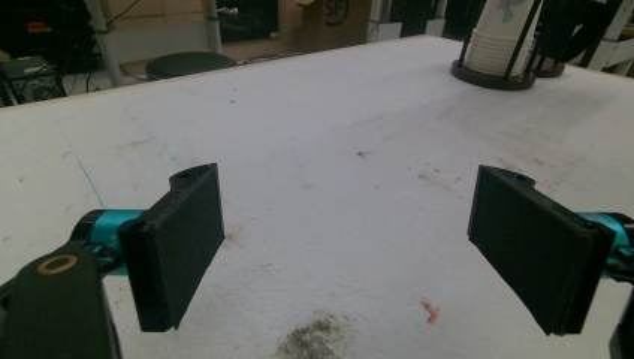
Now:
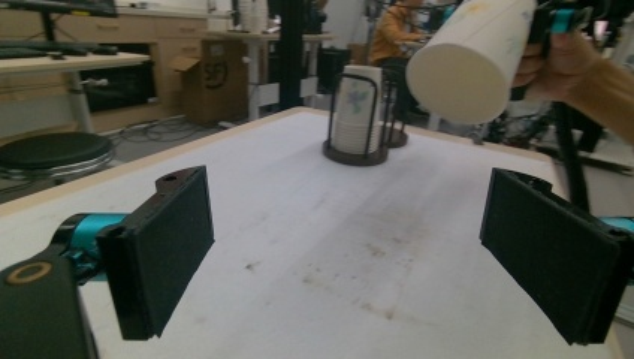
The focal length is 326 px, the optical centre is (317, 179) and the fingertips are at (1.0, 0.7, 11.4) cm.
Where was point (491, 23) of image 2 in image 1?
out of view
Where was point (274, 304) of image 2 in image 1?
[384, 189]
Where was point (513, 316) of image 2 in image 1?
out of view
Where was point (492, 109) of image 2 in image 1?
out of view
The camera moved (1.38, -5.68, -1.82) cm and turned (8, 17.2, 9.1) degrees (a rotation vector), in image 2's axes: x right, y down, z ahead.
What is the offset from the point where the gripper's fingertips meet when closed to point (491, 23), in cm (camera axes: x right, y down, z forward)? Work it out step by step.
In image 1: out of view, so can't triangulate
Depth by eye ≈ 20.2 cm
Right of the camera ≈ 10.9 cm
Down from the camera ≈ -9.8 cm
From the fingertips = (right, down, depth) − fingertips = (10.9, -9.8, 20.2) − (1.0, 0.7, 11.4) = (9.9, -10.5, 8.8) cm
Is that point where the fingertips would close? no
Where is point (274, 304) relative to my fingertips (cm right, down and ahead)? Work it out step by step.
In image 1: (384, 189)
Lens distortion: small
With the camera's turn undone = (384, 189) rotated by (-8, -17.2, -9.1) degrees = (290, 232)
Disparity in y = 232 − 304 = -72 px
Pixels from centre = 232 − 179 = 53 px
Depth = (focal length × move down − pixels from centre × move ahead) / disparity = (326 × (-5.68) − 53 × (-1.82)) / (-72) = (-1851.68 − (-96.46)) / (-72) = -1755.22 / (-72) = 24.4 cm
Right of the camera = (x − centre x) × depth / focal length = (274 − 317) × 24.4 / 326 = -3.2 cm
Down from the camera = (y − centre y) × depth / focal length = (304 − 179) × 24.4 / 326 = 9.4 cm
From the fingertips = (right, down, depth) − fingertips = (-3.2, 9.4, 24.4) − (1.0, 0.7, 11.4) = (-4.2, 8.7, 13.0) cm
Is that point where the fingertips would close? no
